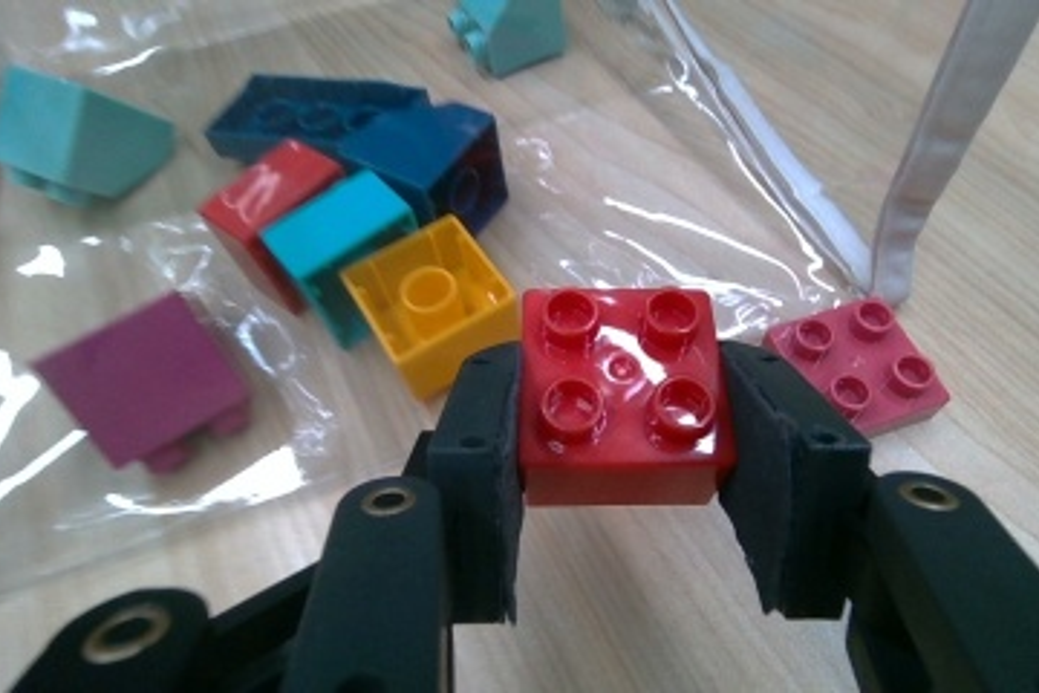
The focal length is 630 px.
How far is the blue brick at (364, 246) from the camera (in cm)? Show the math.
Actual span ≈ 3.2 cm
Edges: (301, 293), (410, 213)
Span in pixels = √((410 − 301)² + (293 − 213)²) = 135 px
Depth = focal length × actual span ÷ span in pixels = 630 × 3.2 ÷ 135 = 14.9 cm
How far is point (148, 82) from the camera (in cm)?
23.2
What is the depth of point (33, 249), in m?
0.190
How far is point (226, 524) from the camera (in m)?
0.144
